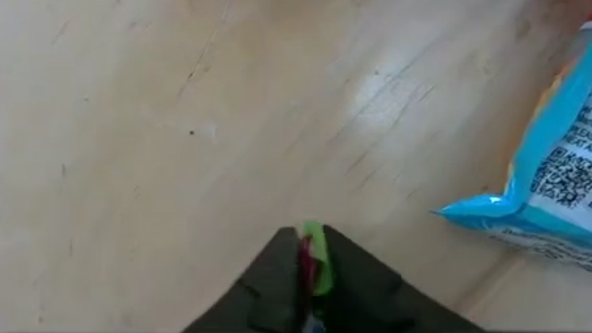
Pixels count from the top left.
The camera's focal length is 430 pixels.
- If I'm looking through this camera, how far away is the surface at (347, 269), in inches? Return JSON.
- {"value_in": 3.2}
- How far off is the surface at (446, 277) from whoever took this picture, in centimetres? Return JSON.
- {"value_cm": 12.8}
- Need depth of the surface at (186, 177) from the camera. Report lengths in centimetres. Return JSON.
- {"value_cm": 11.3}
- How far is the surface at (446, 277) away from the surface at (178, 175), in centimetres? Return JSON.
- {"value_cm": 8.3}
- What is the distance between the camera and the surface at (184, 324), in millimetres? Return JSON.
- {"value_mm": 123}
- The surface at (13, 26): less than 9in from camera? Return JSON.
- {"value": true}
